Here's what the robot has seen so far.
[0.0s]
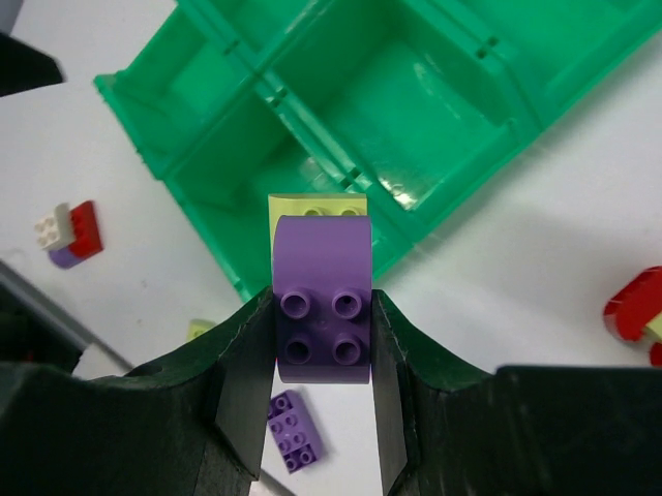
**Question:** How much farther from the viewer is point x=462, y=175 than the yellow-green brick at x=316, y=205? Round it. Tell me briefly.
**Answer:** Estimated 11 cm.

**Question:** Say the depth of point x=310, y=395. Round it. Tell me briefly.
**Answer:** About 37 cm.

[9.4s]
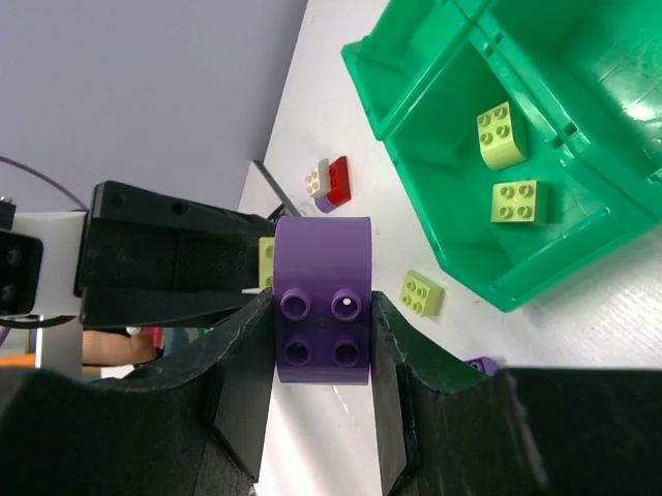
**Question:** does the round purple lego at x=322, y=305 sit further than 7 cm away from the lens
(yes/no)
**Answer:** yes

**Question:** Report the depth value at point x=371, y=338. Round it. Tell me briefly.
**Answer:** 13 cm or so.

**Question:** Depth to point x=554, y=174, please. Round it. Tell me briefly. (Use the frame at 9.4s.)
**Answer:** Roughly 31 cm.

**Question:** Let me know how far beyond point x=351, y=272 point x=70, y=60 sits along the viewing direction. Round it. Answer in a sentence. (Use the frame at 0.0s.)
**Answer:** Point x=70, y=60 is 38 cm farther back.

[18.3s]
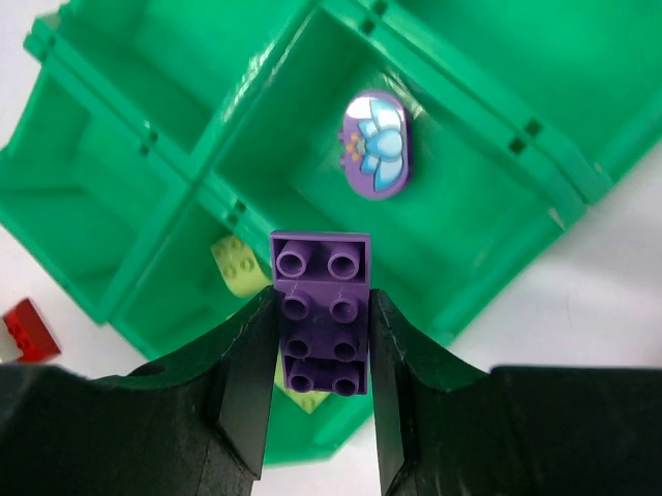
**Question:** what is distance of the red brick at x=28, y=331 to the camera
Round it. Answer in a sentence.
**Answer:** I'd estimate 38 cm.

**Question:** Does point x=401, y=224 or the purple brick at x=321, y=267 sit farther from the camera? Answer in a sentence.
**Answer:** Point x=401, y=224 is further away.

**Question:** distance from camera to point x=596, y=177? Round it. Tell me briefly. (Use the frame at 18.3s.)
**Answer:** 20 cm from the camera.

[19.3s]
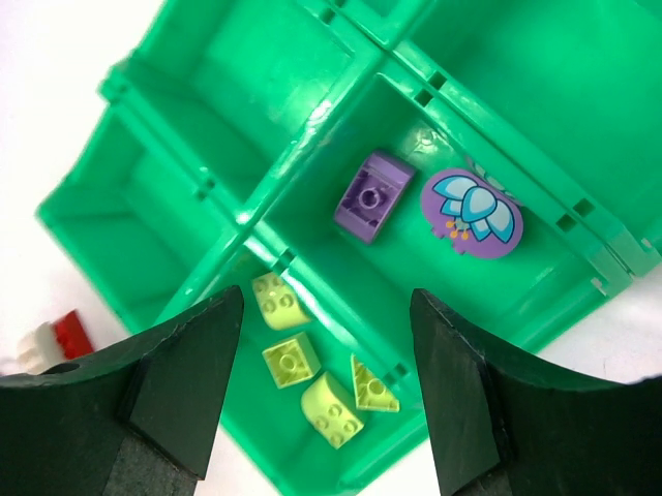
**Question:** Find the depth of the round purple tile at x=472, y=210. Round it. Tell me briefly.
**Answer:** 24 cm, roughly.

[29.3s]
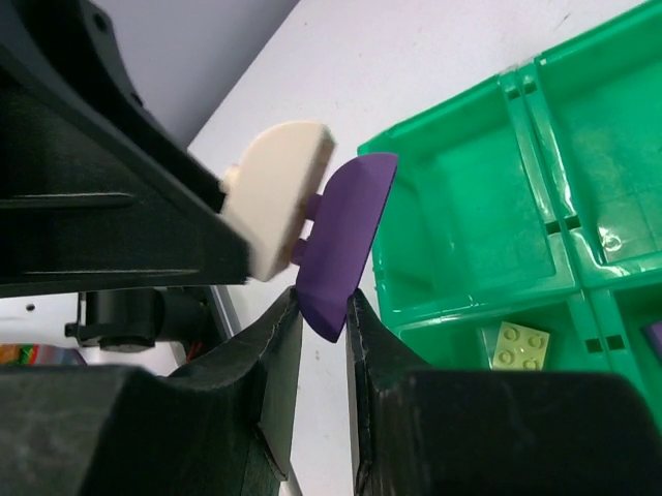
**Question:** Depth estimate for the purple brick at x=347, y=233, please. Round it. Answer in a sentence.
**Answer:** The camera is 13 cm from the purple brick at x=347, y=233.

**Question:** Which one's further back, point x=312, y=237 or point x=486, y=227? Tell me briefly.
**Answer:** Probably point x=486, y=227.

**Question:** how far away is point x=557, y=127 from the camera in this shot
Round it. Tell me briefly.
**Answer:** Close to 23 cm.

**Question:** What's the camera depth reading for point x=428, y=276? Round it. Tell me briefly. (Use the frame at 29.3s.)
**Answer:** Approximately 33 cm.

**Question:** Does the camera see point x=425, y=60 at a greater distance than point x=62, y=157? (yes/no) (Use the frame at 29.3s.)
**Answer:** yes

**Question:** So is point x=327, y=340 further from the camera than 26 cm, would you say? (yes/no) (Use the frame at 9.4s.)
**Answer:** no

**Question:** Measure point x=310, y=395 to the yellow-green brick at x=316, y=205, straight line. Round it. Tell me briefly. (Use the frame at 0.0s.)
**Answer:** Close to 24 cm.

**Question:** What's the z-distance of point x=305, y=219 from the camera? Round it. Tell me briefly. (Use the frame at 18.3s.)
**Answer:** 26 cm.

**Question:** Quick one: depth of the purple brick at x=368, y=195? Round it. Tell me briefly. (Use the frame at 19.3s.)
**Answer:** Around 27 cm.

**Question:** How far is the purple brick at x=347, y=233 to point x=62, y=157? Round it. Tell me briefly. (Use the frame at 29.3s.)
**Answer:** Looks like 8 cm.

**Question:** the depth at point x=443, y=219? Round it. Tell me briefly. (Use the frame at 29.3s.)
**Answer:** About 34 cm from the camera.

